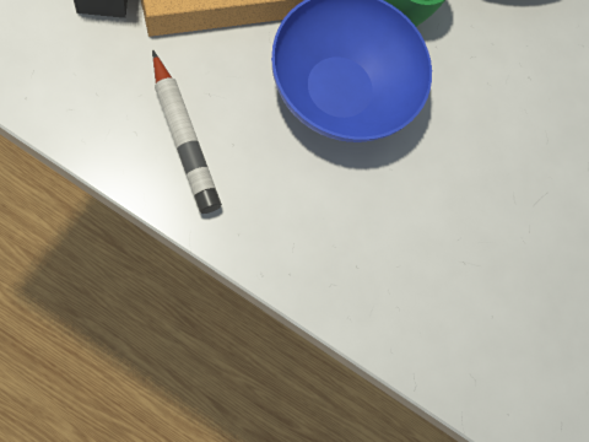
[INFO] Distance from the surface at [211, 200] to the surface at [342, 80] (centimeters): 17 cm
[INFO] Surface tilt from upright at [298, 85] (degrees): 56 degrees
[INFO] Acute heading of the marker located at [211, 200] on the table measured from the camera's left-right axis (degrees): 69 degrees
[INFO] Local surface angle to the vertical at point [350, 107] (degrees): 90 degrees
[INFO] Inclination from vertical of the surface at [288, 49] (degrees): 43 degrees
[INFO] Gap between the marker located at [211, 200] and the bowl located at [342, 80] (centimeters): 8 cm
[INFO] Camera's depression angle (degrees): 71 degrees
